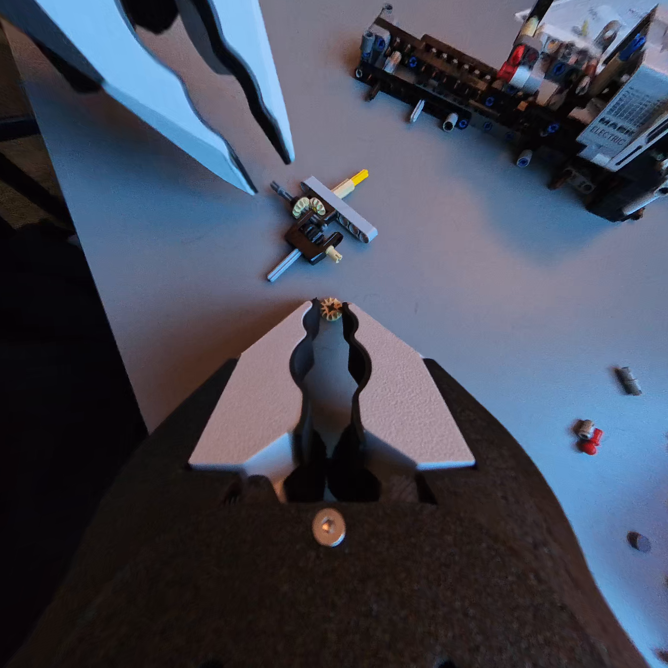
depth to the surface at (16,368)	170 millimetres.
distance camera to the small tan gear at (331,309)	153 millimetres.
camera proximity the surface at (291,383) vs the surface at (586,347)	The surface at (291,383).
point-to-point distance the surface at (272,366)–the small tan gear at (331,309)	69 millimetres.
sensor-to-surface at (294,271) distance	160 millimetres.
